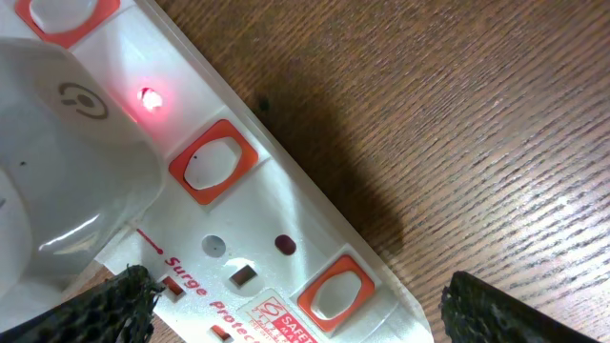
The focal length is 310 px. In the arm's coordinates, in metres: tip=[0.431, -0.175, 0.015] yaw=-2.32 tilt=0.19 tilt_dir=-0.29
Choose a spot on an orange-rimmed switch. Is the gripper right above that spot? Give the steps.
Orange-rimmed switch: pixel (341, 289)
Going straight down, the gripper lands at: (301, 283)
Error right in the image ~ 0.012 m
Error up in the image ~ -0.001 m
Image right, in the arm's axes = (cos(yaw), sin(yaw)) = (cos(-2.32), sin(-2.32)) = (-0.681, -0.732)
Image up, in the arm's axes = (-sin(yaw), cos(yaw)) = (0.732, -0.681)
Move = error right * image right + error up * image up = 0.012 * (-0.681, -0.732) + (-0.001) * (0.732, -0.681) = (-0.009, -0.008) m
New position = tip + move = (0.431, -0.175) + (-0.009, -0.008) = (0.422, -0.183) m
Distance to move = sqrt((-0.009)**2 + (-0.008)**2) = 0.012 m
Lined up (within 0.02 m)? 0.012 < 0.02, so yes
